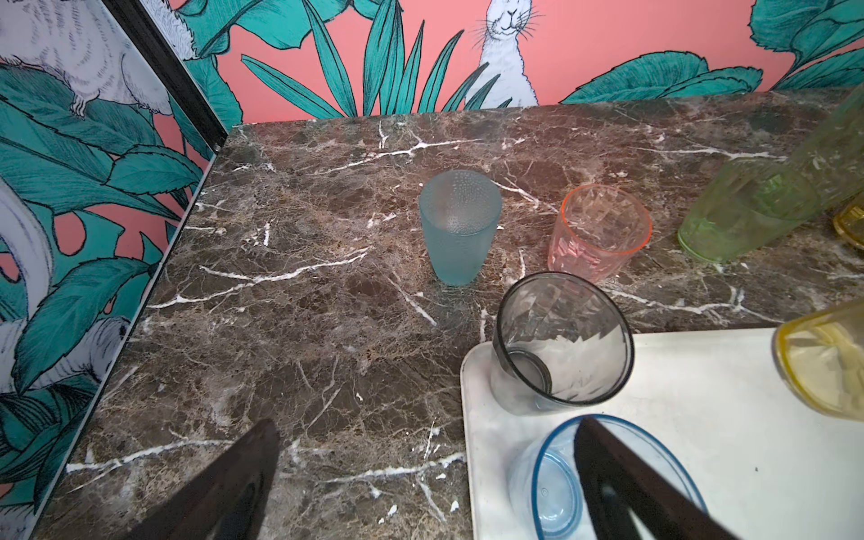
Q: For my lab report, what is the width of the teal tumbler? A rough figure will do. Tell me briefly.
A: The teal tumbler: about 7 cm.
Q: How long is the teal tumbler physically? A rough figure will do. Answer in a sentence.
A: It measures roughly 12 cm.
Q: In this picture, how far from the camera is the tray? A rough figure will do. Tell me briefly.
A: 27 cm from the camera.
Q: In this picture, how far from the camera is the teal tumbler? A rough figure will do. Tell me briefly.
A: Roughly 30 cm.
